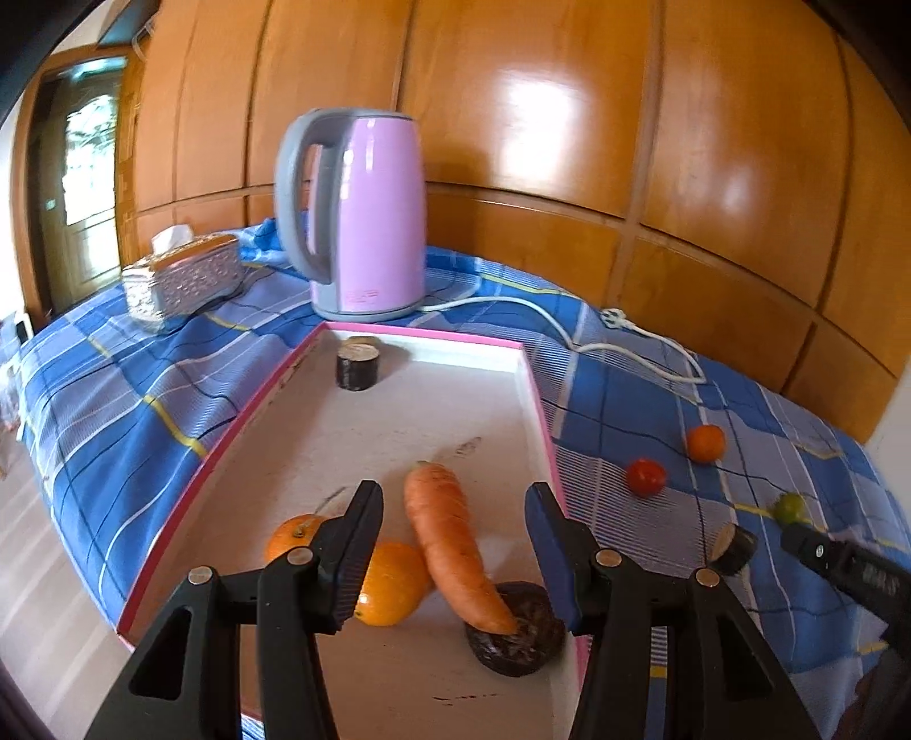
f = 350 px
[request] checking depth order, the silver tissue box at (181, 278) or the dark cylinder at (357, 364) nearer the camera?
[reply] the dark cylinder
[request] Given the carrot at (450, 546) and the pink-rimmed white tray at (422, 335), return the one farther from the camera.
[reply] the pink-rimmed white tray
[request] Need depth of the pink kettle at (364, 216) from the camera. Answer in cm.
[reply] around 31 centimeters
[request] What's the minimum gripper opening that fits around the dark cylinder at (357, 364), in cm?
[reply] around 3 centimeters
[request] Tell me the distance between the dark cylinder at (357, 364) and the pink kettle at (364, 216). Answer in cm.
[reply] around 17 centimeters
